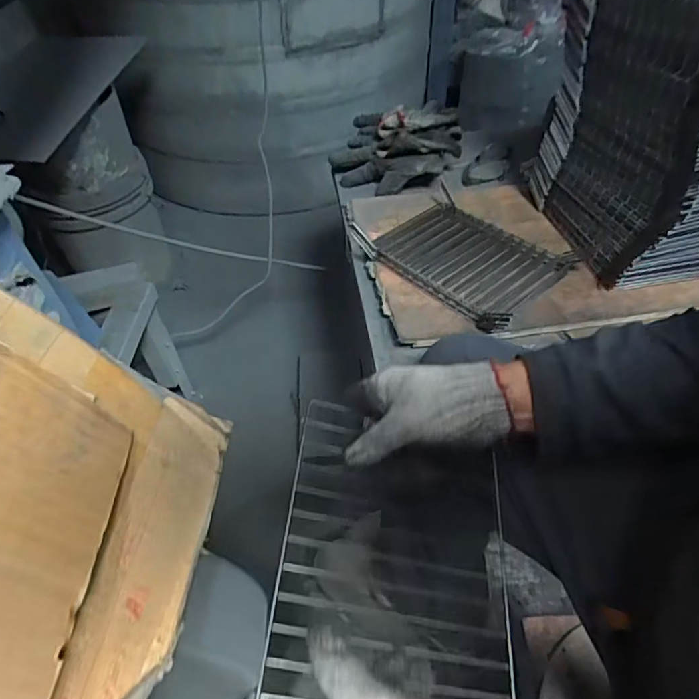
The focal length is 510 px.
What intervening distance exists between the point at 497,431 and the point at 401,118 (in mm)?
699

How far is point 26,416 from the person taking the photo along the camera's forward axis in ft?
0.709

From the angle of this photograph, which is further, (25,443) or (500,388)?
(500,388)

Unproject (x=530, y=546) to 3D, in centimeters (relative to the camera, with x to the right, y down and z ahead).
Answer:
(21.4, 23.4, 60.6)

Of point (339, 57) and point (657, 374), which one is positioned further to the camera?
point (339, 57)

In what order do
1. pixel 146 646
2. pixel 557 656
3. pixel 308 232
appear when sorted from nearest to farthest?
pixel 146 646, pixel 557 656, pixel 308 232

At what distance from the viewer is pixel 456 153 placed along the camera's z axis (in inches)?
39.19

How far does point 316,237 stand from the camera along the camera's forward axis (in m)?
1.742

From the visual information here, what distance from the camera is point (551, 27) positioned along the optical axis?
1.769 metres

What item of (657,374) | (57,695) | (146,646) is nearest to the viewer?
(57,695)

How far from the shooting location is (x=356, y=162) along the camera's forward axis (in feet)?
3.230

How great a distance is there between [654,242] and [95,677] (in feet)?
2.472

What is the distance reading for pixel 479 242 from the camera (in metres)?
0.832

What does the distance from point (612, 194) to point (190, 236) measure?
1327 mm

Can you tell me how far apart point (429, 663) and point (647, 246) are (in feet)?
1.943

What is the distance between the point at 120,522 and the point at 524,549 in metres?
0.513

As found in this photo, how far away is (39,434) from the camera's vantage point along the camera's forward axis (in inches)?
8.55

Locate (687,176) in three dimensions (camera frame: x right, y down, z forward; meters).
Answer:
(0.421, -0.216, 0.632)

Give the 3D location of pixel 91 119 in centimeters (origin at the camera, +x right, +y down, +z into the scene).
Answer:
(-56.2, -50.2, 108.4)

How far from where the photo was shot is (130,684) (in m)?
0.215

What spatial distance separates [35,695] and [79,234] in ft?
4.225

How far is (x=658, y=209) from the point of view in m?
0.678

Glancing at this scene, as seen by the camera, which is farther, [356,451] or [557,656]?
[557,656]
